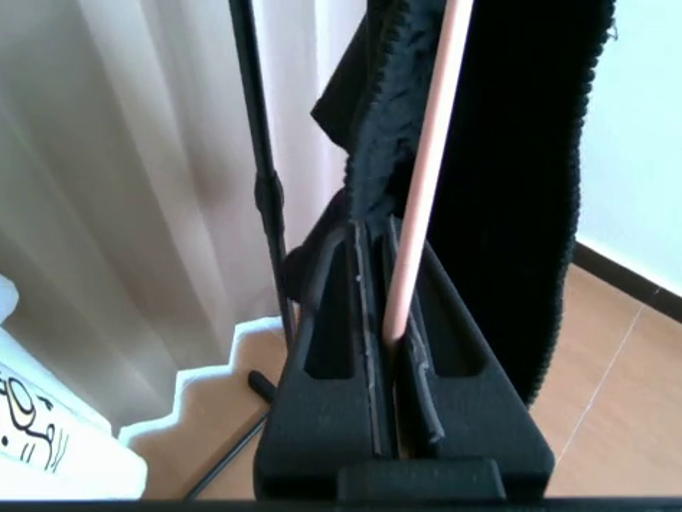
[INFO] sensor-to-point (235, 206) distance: 949 millimeters
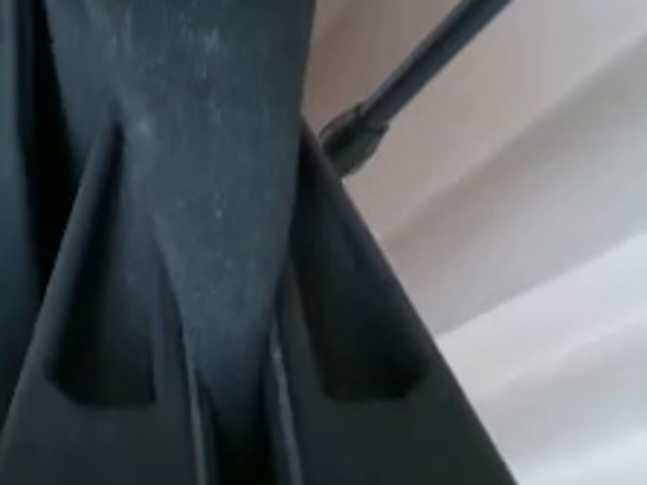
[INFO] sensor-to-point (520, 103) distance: 882 millimeters
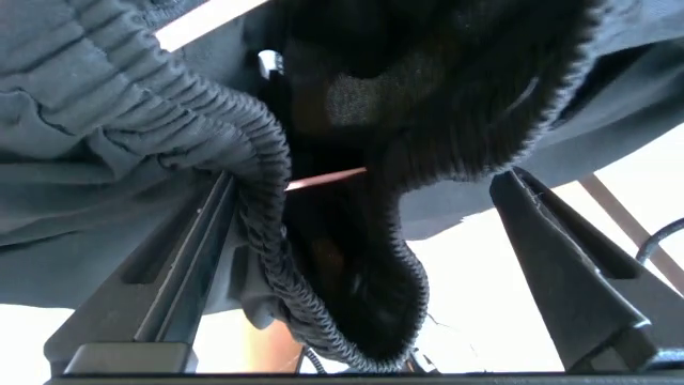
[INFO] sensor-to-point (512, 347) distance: 1162 millimeters
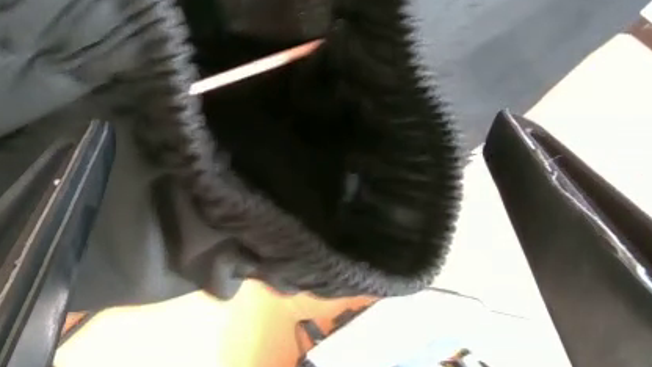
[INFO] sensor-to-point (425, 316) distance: 1038 millimeters
